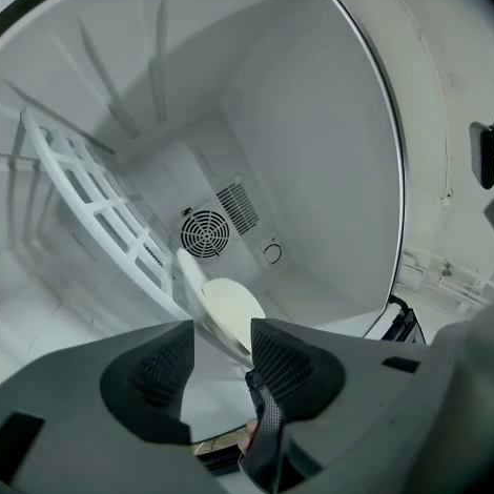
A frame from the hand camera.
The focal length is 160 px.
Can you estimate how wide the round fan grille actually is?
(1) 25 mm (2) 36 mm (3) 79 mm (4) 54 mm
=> 3
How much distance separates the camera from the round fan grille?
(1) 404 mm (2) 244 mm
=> 2
